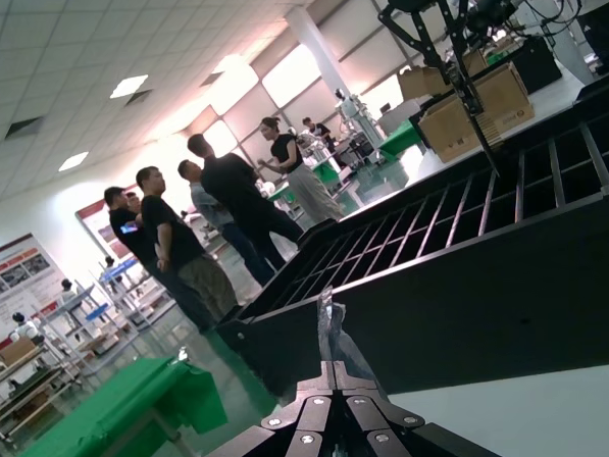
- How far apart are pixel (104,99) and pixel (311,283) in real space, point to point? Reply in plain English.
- 6.4m
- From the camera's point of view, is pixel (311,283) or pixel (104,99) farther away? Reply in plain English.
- It would be pixel (104,99).
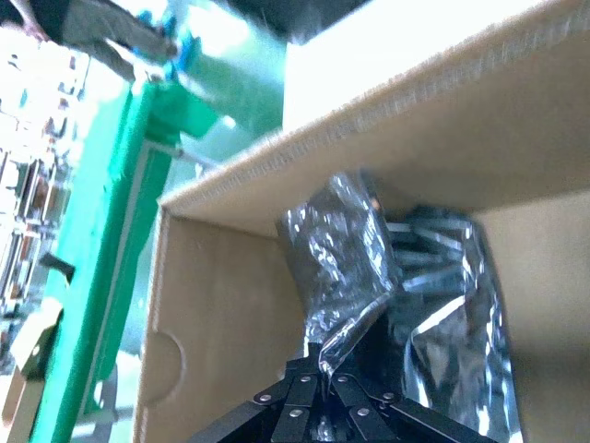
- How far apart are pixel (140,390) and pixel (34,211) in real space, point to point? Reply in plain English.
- 6.6m
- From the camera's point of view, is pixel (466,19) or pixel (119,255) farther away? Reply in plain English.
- It would be pixel (119,255).
